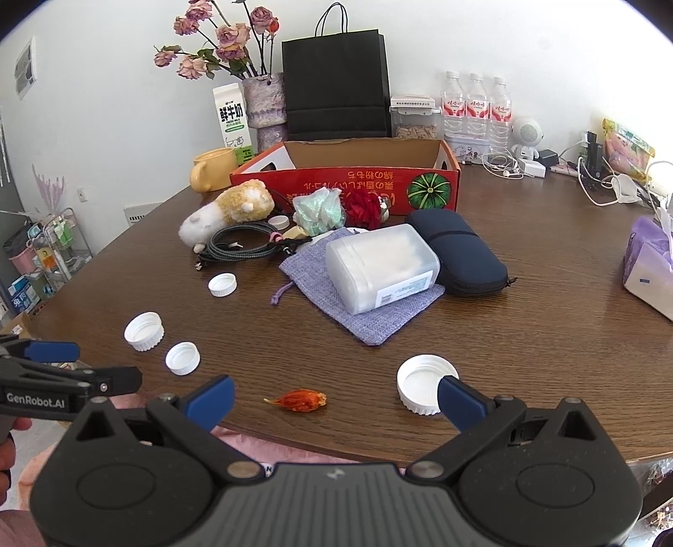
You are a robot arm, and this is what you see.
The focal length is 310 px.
In terms of distance to the camera, between the cap at (426, 389) and the plush hamster at (229, 213) the larger belongs to the plush hamster.
Taking depth into account, the cap at (426, 389) and the red cardboard box at (349, 183) are 11.8 inches apart.
The orange dried flower at (301, 400) lies at roughly 7.8 inches from the camera.
The vector from the orange dried flower at (301, 400) to the plush hamster at (229, 213) has a length of 10.9 inches.
The z-distance from the camera to the red cardboard box at (349, 183) is 15.5 inches.
Depth comparison of point (100, 232) and point (369, 164): the farther is point (100, 232).
